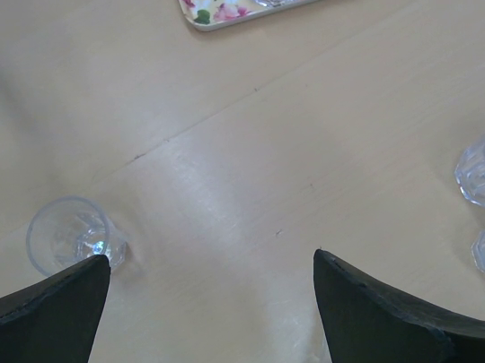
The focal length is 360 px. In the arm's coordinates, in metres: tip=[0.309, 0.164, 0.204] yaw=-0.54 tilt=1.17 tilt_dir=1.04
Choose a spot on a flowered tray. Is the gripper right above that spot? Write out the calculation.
Flowered tray: pixel (207, 14)
Spot straight below the gripper: (221, 294)
Error right in the image ≈ -0.014 m
Error up in the image ≈ 0.301 m
Image right, in the arm's axes = (cos(yaw), sin(yaw)) = (cos(-0.54), sin(-0.54)) = (0.858, -0.514)
Image up, in the arm's axes = (-sin(yaw), cos(yaw)) = (0.514, 0.858)
Move = error right * image right + error up * image up = -0.014 * (0.858, -0.514) + 0.301 * (0.514, 0.858) = (0.143, 0.265) m
Goal = tip + move = (0.309, 0.164) + (0.143, 0.265) = (0.452, 0.429) m
Length of the move = sqrt(0.143^2 + 0.265^2) = 0.301 m
Lined up (within 0.02 m)? 0.301 >= 0.02, so no
